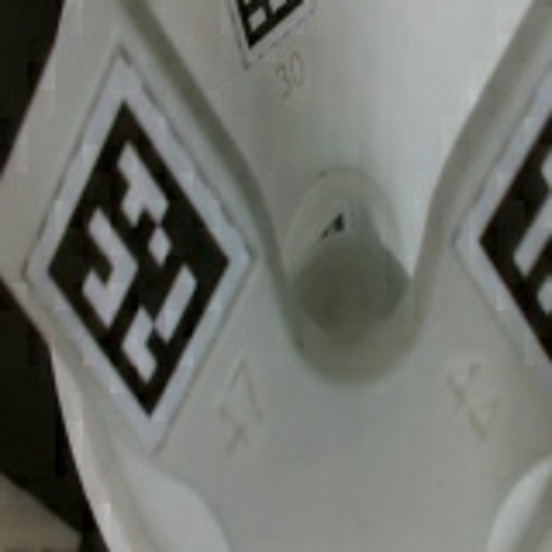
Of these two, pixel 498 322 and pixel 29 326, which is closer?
pixel 498 322

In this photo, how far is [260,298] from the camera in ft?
0.274

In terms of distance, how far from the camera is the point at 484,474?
3.34 inches

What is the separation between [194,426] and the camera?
0.087 metres

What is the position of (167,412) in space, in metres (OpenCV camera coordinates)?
(-0.017, 0.012, 0.087)

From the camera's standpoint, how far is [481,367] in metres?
0.082

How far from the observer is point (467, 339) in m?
0.082

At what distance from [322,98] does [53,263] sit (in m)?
0.116

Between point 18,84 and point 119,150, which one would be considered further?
point 18,84

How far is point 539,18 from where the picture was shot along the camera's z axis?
7.7cm

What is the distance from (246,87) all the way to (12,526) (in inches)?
5.12

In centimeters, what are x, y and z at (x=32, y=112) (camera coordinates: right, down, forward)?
(-3.5, -1.3, 8.2)

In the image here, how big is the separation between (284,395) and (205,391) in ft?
0.041

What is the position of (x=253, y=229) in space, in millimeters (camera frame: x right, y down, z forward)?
(-3, -4, 82)

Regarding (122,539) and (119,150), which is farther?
(122,539)

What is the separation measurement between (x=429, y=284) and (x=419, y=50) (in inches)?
4.29

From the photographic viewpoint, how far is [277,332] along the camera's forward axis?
8.4 cm

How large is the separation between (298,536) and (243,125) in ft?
0.374

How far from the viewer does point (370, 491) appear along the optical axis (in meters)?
0.087

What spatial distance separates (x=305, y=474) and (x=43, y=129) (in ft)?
0.161

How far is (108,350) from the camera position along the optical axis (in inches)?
3.40
